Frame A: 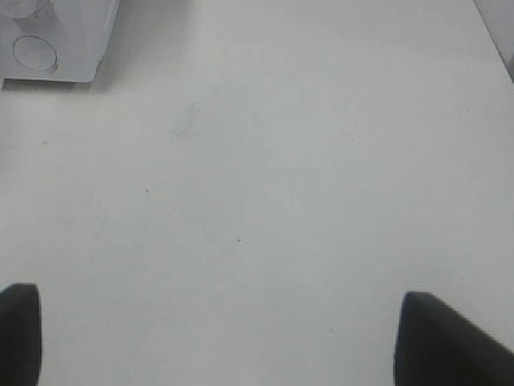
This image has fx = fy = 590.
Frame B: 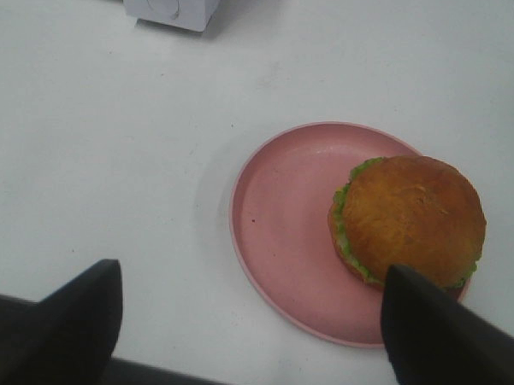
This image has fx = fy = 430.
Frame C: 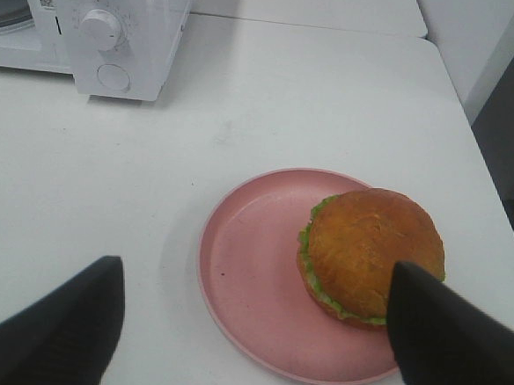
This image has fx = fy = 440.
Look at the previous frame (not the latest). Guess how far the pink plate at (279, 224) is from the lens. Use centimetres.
Around 37.9 cm.
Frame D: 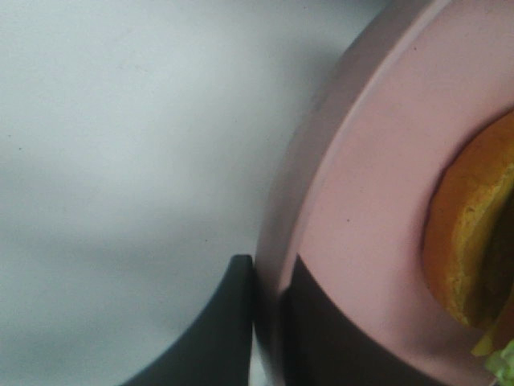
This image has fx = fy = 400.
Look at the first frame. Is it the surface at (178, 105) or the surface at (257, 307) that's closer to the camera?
It's the surface at (257, 307).
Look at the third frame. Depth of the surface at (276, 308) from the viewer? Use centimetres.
Close to 37.1 cm.
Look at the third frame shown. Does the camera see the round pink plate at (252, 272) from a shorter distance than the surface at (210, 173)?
yes
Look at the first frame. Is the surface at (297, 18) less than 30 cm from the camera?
no
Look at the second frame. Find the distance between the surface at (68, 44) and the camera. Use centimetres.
47.1 cm.
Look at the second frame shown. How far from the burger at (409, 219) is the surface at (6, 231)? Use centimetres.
Around 32.0 cm, point to point.
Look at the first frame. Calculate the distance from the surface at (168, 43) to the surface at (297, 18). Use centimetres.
Approximately 14.0 cm.
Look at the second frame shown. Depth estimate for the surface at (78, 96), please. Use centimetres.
That's 43.6 cm.
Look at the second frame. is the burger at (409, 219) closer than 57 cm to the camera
yes
